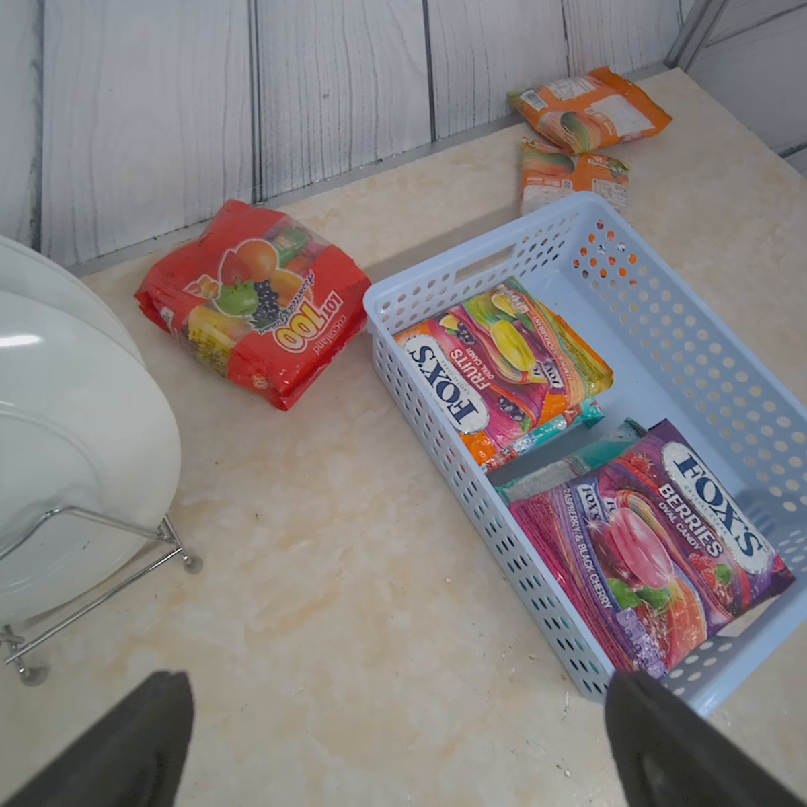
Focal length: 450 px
- If you swept your gaze across the photo from one side edge to the other, which edge, left or right, should you start from to reach the pale blue basket at 690,376 as late as possible?
= left
- Sorting the image centre and the red candy bag at 255,295 by x ascending, which comes first, the object or the centre?
= the object
